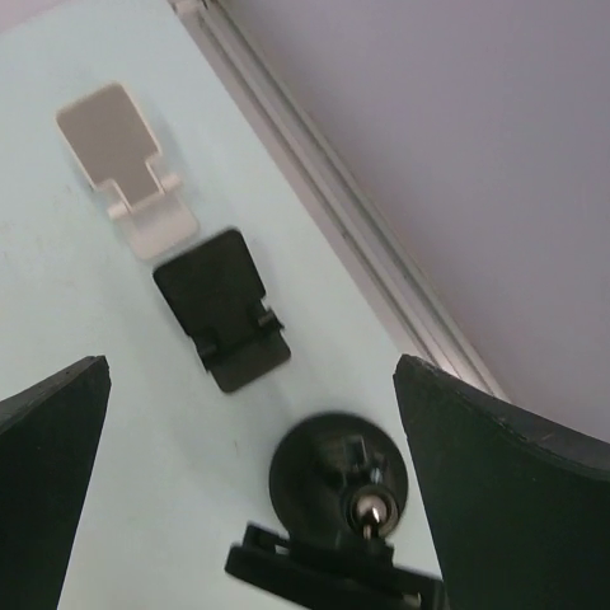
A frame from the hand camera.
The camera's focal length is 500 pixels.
Operator: Is the white phone stand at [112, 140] rightward of where the gripper currently is? Write 1 for yes and 0 for no.
Robot: 0
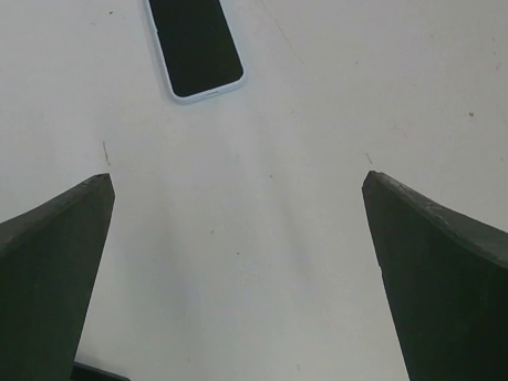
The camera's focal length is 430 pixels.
Operator: Is the phone at [194, 38] rightward of where the gripper currently is? Write 1 for yes and 0 for no.
Robot: 0
